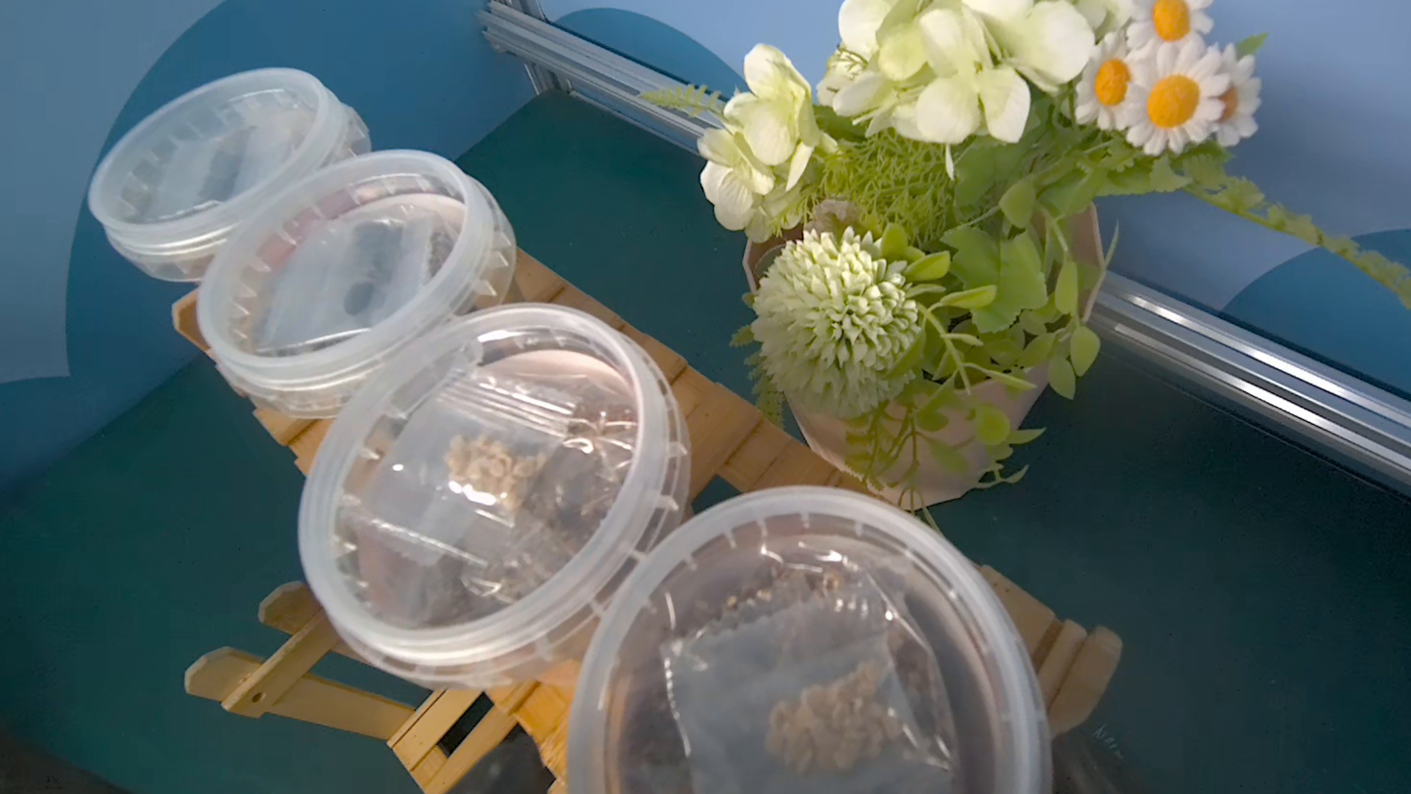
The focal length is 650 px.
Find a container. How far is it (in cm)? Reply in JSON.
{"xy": [813, 758], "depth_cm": 9.4}
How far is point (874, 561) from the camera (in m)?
0.105
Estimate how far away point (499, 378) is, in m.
0.134
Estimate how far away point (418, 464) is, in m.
0.126
